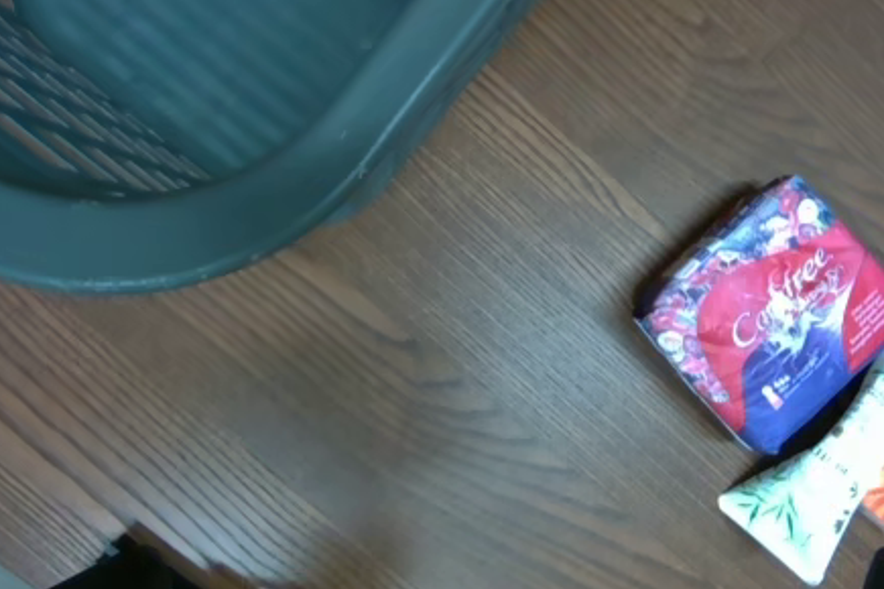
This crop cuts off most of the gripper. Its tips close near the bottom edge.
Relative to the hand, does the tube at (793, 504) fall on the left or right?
right
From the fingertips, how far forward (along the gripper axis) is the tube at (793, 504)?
0.251 m
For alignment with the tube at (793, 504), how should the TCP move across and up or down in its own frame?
right: 0.177 m and down: 0.190 m
